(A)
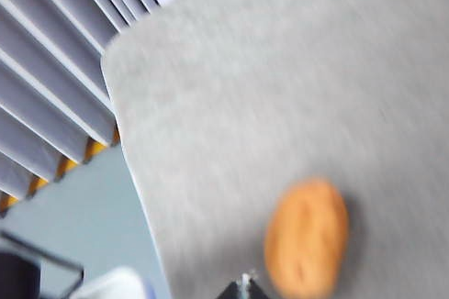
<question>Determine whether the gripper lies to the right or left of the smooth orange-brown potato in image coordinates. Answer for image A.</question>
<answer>left</answer>
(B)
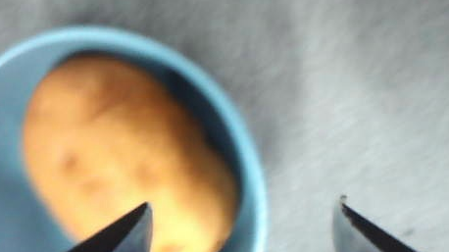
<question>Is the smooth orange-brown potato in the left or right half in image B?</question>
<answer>left</answer>
